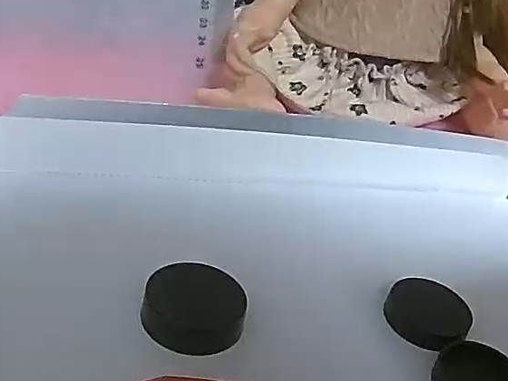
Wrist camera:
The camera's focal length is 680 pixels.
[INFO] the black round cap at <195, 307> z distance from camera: 8.3 in
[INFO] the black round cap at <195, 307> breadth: 1.3 in
